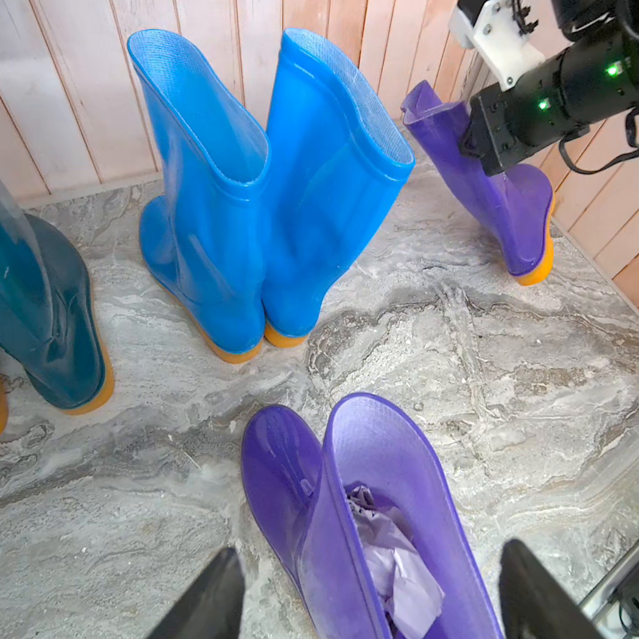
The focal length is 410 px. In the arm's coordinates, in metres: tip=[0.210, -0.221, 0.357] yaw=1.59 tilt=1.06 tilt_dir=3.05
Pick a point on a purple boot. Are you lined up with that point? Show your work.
Purple boot: pixel (299, 477)
Spot straight below the gripper: (300, 599)
Error right in the image ≈ -0.011 m
Error up in the image ≈ 0.086 m
Image right, in the arm's axes = (cos(yaw), sin(yaw)) = (cos(1.59), sin(1.59)) = (-0.019, 1.000)
Image up, in the arm's axes = (-sin(yaw), cos(yaw)) = (-1.000, -0.019)
Move = error right · image right + error up · image up = -0.011 · (-0.019, 1.000) + 0.086 · (-1.000, -0.019) = (-0.086, -0.013) m
Goal = tip + move = (0.210, -0.221) + (-0.086, -0.013) = (0.124, -0.234) m
Length of the move = √((-0.086)² + (-0.013)²) = 0.087 m
Lined up (within 0.02 m)? 0.087 ≥ 0.02, so no
